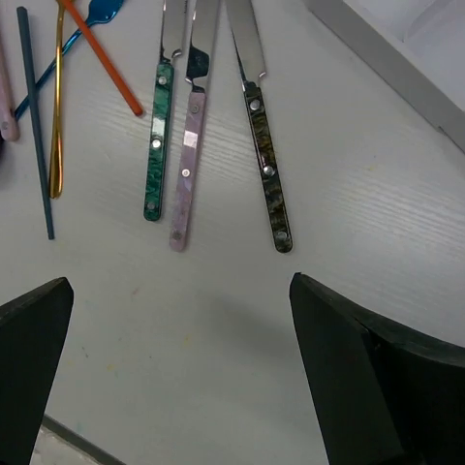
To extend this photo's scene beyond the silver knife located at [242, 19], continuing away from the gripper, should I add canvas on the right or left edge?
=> right
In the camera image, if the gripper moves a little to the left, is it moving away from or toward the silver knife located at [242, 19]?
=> away from
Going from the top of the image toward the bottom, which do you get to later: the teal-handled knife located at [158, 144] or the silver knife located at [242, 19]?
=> the teal-handled knife
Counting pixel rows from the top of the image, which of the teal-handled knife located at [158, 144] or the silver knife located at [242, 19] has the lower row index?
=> the silver knife
